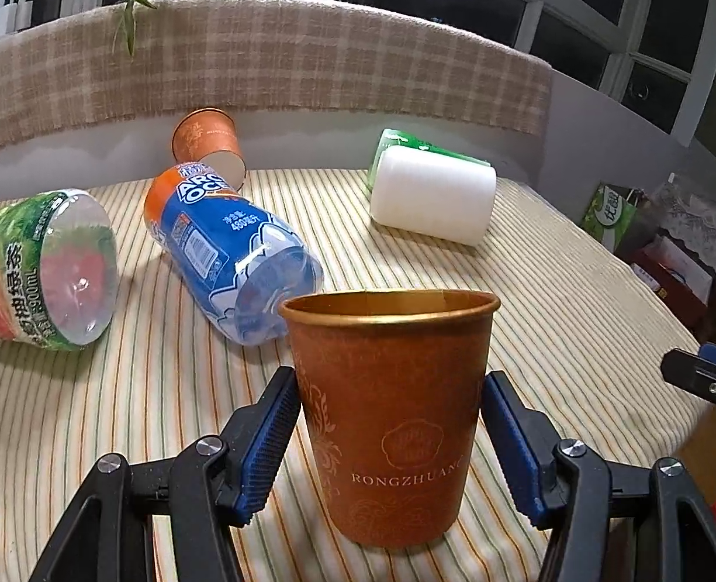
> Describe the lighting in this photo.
bright indoors, dark outside the windows
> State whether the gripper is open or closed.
The gripper is partly open, with its fingers on either side of a cup.
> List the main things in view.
paper cups, plastic bottles, white cylinder, striped cloth, gripper, windows
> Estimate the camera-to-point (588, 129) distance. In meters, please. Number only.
0.541
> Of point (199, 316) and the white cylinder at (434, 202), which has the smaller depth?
point (199, 316)
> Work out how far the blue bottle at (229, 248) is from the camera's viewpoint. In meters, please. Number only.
0.160
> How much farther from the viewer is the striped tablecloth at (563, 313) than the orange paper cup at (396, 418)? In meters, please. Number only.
0.172
